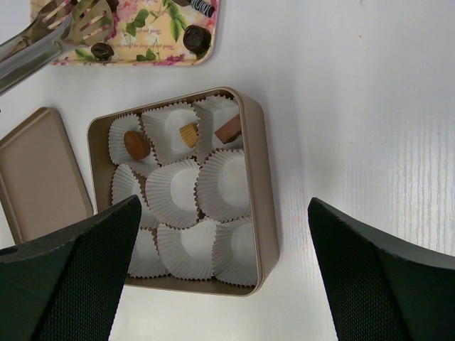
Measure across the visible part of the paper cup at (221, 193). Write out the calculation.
Real size ≈ 7.0 cm
Edge pixels: (217, 151), (225, 221)
Apparent size = √((225 − 217)² + (221 − 151)²) = 70 px
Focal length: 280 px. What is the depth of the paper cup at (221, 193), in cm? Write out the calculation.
Depth = focal length × real size / apparent size = 280 × 7.0 / 70 = 28.0 cm
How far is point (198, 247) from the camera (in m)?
0.319
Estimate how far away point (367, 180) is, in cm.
24.6
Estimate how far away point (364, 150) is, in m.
0.245
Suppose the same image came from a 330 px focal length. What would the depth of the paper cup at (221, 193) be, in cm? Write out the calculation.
Depth = focal length × real size / apparent size = 330 × 7.0 / 70 = 33.0 cm
